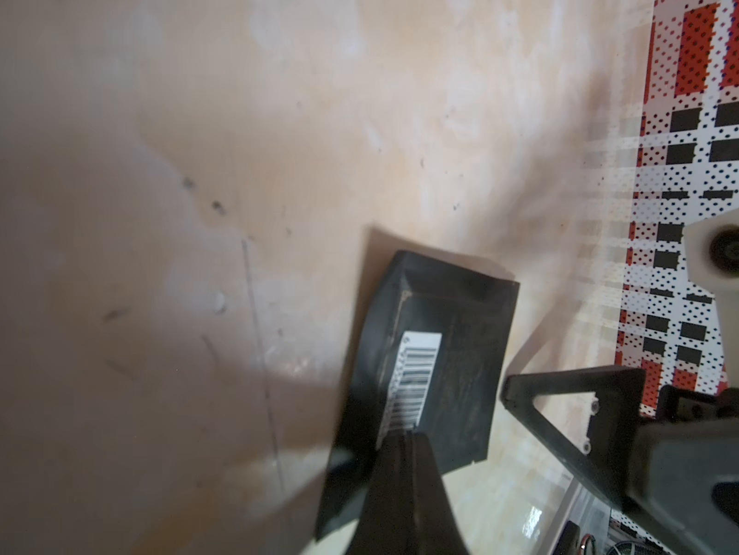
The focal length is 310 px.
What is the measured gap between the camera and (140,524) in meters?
0.061

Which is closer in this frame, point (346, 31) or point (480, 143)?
point (346, 31)

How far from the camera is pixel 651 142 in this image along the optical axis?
30.5 centimetres

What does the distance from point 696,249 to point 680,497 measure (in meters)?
0.122

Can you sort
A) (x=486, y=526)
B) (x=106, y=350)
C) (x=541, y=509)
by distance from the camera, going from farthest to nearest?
(x=541, y=509), (x=486, y=526), (x=106, y=350)

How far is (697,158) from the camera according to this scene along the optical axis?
0.920 feet

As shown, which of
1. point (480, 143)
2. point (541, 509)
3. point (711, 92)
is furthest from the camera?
point (711, 92)

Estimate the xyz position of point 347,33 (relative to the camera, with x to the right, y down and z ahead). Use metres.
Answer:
(-0.004, -0.050, 0.068)

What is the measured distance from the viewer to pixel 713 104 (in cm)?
26.1

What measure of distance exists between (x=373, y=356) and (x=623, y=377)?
150mm

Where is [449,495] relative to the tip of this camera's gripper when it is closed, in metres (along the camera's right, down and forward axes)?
(0.024, 0.038, 0.036)

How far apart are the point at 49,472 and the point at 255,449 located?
0.031 metres

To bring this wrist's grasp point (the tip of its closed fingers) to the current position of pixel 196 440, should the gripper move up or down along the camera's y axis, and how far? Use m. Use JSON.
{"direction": "up", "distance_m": 0.020}

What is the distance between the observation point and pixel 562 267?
17.8cm

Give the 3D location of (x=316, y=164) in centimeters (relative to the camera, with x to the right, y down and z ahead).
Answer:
(-1.1, -2.3, 6.9)

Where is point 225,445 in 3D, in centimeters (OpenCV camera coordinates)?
(-2.9, 3.2, 6.8)

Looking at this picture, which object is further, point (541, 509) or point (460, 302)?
point (541, 509)

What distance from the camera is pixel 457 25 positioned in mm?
89

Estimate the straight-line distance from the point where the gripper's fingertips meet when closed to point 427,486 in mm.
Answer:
26

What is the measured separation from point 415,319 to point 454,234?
0.104 ft

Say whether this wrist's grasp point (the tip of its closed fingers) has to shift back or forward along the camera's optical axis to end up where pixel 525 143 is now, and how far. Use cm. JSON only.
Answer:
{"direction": "forward", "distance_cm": 3.1}

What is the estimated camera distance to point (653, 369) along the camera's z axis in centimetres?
36.7

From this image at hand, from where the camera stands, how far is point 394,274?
0.085m

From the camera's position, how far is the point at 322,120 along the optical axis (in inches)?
2.68

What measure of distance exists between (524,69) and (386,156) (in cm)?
8.4

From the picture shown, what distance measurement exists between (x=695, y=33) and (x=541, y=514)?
424 mm

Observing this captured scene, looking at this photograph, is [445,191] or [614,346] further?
[614,346]
